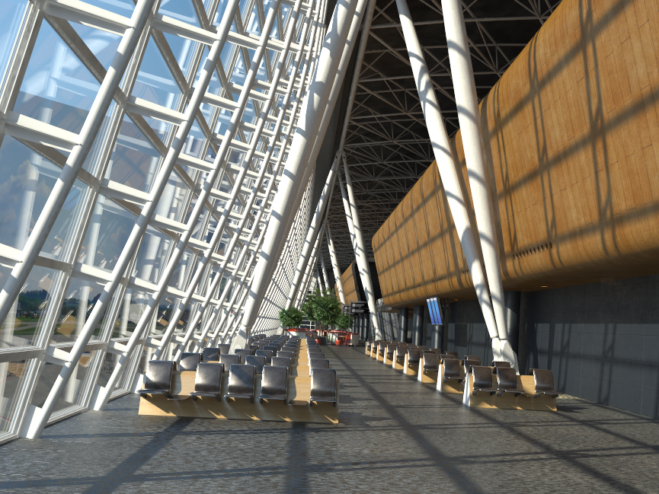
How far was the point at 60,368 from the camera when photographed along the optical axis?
9.36m

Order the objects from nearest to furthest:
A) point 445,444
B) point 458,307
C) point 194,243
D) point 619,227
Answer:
point 445,444 → point 619,227 → point 194,243 → point 458,307

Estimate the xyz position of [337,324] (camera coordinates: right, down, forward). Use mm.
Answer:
(761, 7066, 60585)

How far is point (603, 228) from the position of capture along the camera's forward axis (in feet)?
41.5

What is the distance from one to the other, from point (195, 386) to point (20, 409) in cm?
306

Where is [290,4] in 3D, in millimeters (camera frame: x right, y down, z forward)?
(-970, -6055, 17504)

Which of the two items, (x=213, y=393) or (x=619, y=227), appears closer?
(x=213, y=393)

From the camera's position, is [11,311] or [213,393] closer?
[11,311]

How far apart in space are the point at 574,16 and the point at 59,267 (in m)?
9.88

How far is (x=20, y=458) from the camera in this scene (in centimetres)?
710

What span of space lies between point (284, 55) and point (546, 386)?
8.98 meters

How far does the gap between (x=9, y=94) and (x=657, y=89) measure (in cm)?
883

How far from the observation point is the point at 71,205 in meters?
8.15

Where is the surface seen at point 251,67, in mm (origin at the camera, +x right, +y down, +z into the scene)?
(-1306, -3005, 11657)

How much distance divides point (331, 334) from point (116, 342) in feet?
134

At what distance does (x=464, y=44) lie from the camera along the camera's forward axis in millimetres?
17948

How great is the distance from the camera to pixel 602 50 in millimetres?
11707

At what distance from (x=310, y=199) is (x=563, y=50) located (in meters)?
39.8

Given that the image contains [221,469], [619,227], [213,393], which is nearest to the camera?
[221,469]

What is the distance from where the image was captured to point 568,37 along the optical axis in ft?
42.2

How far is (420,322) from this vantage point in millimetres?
40028

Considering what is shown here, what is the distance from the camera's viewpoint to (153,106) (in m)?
8.81

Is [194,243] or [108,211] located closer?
[108,211]
